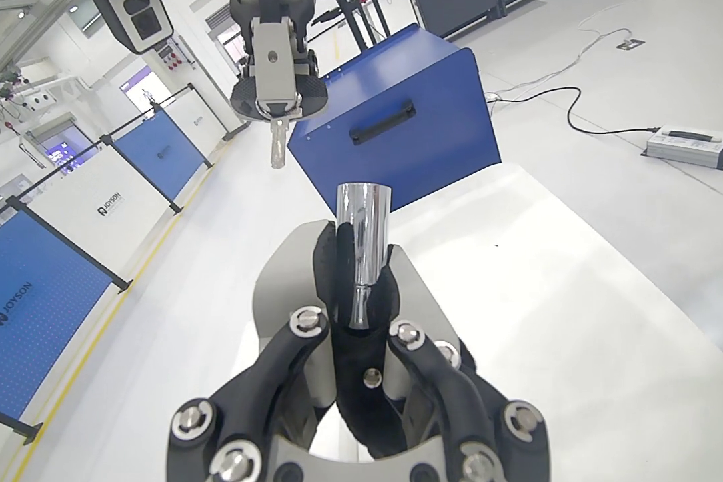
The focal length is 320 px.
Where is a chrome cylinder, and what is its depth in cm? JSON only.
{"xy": [363, 223], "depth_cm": 10.8}
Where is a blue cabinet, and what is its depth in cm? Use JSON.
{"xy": [406, 117], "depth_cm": 62.7}
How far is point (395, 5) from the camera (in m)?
4.219
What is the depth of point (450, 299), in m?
0.469
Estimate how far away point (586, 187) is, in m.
1.303
